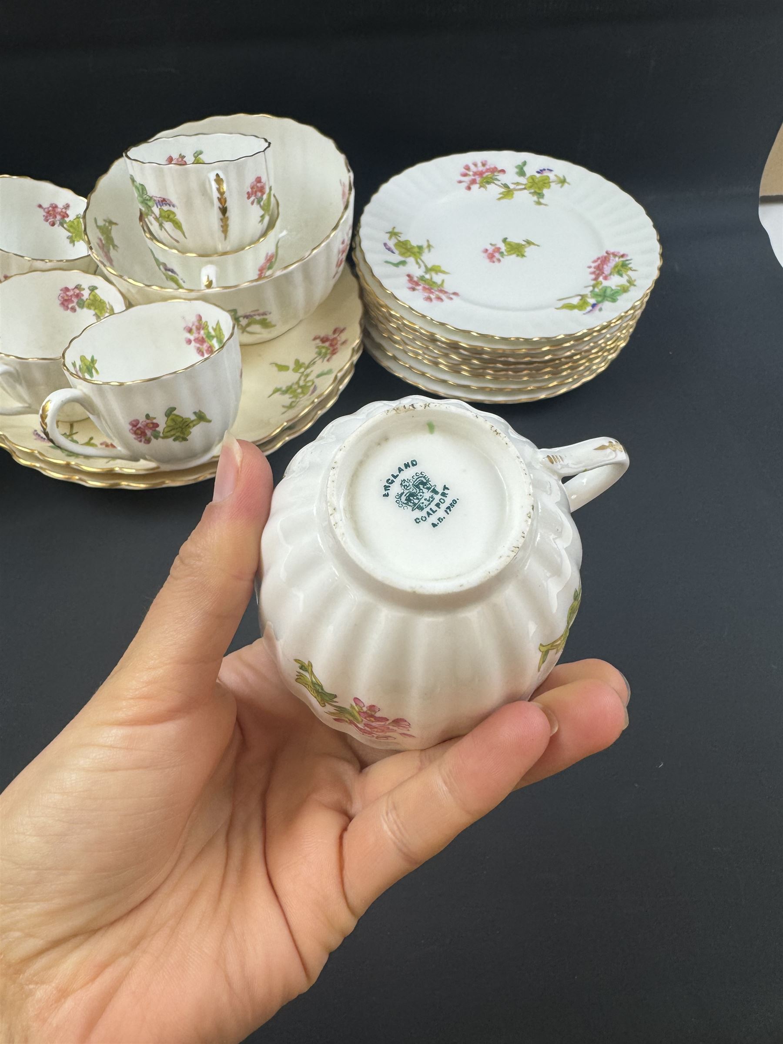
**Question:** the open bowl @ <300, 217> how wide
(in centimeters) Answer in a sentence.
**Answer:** The width across the open bowl @ <300, 217> works out to 12.5 cm.

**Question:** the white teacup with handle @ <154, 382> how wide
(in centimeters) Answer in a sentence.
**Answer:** The width across the white teacup with handle @ <154, 382> works out to 8.9 cm.

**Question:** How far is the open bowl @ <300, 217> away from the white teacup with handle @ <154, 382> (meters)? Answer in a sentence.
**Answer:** Going straight from the open bowl @ <300, 217> to the white teacup with handle @ <154, 382> covers 0.154 m.

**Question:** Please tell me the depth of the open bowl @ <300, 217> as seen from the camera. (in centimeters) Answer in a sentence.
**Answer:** The camera is separated from the open bowl @ <300, 217> by 51.6 cm.

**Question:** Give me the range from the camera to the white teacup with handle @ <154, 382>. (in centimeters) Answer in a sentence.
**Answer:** Along the camera's viewing axis, the white teacup with handle @ <154, 382> is 40.7 cm out.

